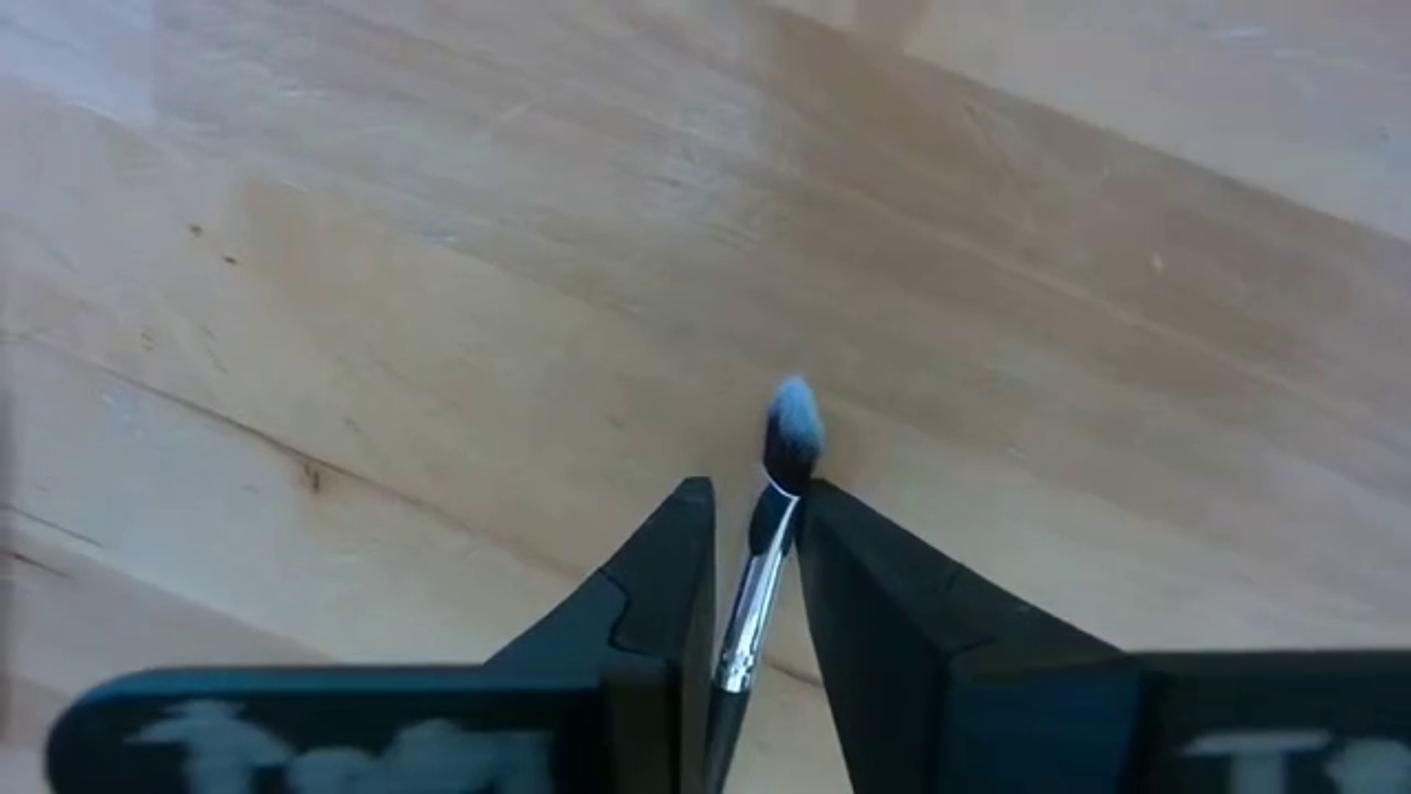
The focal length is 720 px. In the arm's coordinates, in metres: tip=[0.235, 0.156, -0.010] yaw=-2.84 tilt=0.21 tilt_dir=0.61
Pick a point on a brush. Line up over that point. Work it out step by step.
Brush: pixel (796, 422)
Where the gripper would land: (772, 500)
Error right in the picture ≈ 0.003 m
Error up in the picture ≈ 0.014 m
Picture right, in the arm's axes = (cos(yaw), sin(yaw)) = (cos(-2.84), sin(-2.84)) = (-0.955, -0.297)
Picture up, in the arm's axes = (-sin(yaw), cos(yaw)) = (0.297, -0.955)
Move = error right × picture right + error up × picture up = 0.003 × (-0.955, -0.297) + 0.014 × (0.297, -0.955) = (0.001, -0.014) m
Target = tip + move = (0.235, 0.156) + (0.001, -0.014) = (0.236, 0.142) m
Length of the move = √(0.001² + (-0.014)²) = 0.014 m
Lined up before moving (within 0.02 m)? 0.014 < 0.02, so yes
